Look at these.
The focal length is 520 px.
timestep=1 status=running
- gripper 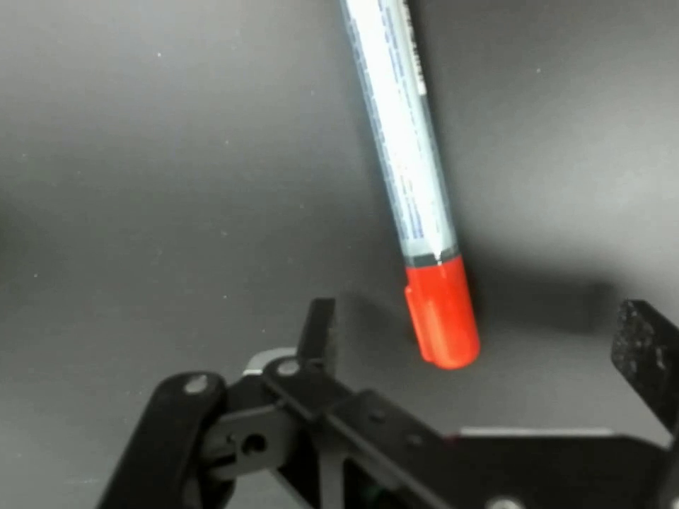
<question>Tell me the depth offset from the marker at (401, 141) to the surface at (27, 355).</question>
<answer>about 0.06 m</answer>
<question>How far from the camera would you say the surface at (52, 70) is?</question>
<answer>about 0.18 m</answer>
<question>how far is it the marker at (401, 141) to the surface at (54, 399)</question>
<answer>about 0.17 m</answer>
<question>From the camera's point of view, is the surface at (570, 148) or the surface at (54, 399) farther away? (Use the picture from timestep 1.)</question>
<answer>the surface at (54, 399)</answer>
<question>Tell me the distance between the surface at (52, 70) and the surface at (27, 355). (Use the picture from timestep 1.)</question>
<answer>about 0.10 m</answer>
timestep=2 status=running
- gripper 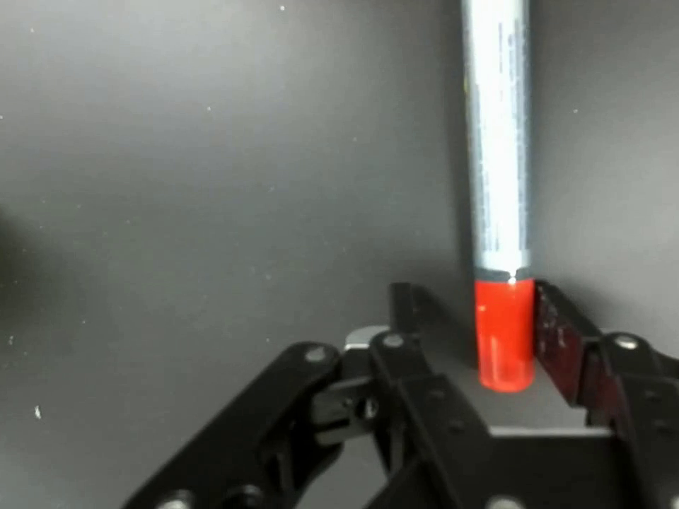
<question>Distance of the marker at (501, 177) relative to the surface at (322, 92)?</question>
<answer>about 0.06 m</answer>
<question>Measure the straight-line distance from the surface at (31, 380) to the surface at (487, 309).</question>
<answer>about 0.17 m</answer>
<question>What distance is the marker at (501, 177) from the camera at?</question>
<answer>about 0.14 m</answer>
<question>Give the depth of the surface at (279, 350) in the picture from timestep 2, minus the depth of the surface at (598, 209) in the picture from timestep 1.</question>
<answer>0.03 m</answer>
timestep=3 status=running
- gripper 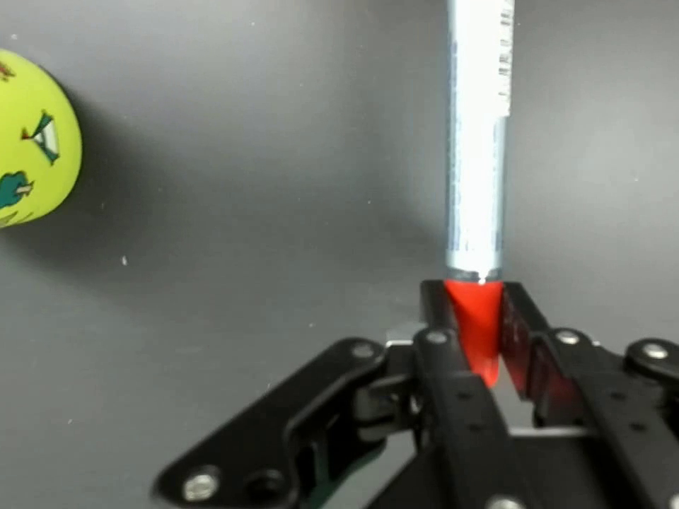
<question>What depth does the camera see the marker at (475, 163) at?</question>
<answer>about 0.15 m</answer>
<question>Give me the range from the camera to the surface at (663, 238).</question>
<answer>about 0.24 m</answer>
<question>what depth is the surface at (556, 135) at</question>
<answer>about 0.23 m</answer>
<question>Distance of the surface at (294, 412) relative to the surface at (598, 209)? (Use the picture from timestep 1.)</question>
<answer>about 0.12 m</answer>
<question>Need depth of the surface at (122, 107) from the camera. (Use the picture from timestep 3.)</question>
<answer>about 0.26 m</answer>
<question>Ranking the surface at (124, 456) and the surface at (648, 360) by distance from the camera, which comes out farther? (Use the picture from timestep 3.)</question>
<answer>the surface at (124, 456)</answer>
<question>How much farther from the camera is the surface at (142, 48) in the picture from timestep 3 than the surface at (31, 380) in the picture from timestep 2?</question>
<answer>0.04 m</answer>
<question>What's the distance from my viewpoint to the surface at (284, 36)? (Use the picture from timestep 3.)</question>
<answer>about 0.24 m</answer>
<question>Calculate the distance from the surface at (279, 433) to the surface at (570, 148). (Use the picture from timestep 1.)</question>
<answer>about 0.12 m</answer>
